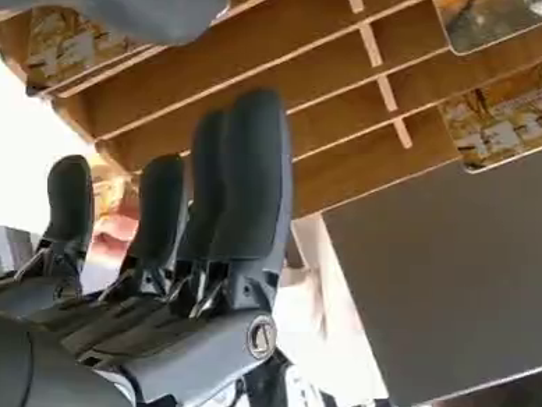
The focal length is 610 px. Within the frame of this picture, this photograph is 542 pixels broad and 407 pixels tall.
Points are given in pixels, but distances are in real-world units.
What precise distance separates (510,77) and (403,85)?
0.126ft

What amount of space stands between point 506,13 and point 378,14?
1.51 inches

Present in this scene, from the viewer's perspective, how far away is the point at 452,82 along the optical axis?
236 mm

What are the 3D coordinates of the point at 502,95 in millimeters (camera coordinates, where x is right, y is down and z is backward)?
(85, -40, -230)

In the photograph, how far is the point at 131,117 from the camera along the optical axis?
21.2 centimetres

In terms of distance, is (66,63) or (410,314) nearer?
(66,63)

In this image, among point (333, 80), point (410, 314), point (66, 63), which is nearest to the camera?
point (66, 63)

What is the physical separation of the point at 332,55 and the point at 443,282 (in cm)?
17.6

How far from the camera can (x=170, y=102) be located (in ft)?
0.686

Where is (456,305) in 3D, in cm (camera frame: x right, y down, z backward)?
(10.2, 5.7, -34.3)

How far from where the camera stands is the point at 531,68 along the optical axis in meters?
0.230

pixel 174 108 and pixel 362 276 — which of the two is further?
pixel 362 276

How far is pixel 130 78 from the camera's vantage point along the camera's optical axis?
0.709 feet

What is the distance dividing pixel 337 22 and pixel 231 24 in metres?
0.037

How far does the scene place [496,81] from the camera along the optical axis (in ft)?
0.766

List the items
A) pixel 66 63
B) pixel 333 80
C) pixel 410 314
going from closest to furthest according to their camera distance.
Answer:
pixel 66 63, pixel 333 80, pixel 410 314

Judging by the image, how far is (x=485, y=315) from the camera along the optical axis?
338 millimetres

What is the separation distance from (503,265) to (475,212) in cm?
3.5

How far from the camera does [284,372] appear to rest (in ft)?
7.114

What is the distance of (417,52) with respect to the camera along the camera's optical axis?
0.218 m

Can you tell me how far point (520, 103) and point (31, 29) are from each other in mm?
169

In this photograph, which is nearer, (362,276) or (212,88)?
(212,88)

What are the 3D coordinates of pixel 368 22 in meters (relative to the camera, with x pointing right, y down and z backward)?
(0.031, -0.059, -0.200)
